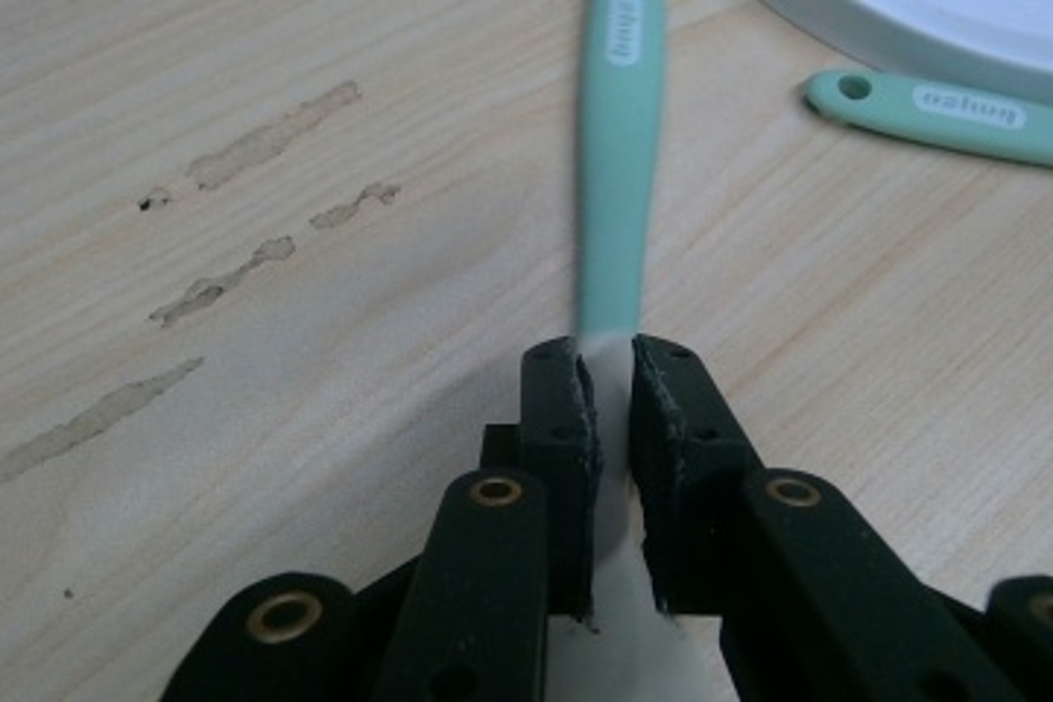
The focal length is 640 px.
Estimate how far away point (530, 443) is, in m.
0.077
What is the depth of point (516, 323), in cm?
12.1
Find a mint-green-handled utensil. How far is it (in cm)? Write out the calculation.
Pixel: (957, 118)
Endpoints: (984, 152), (995, 95)
Size in pixels = sqrt((995 - 984)**2 + (152 - 95)**2) = 58 px
Physical size ~ 1.3 cm
Distance = focal length * physical size / size in pixels = 640 * 1.3 / 58 = 14.3 cm
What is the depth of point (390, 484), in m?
0.111
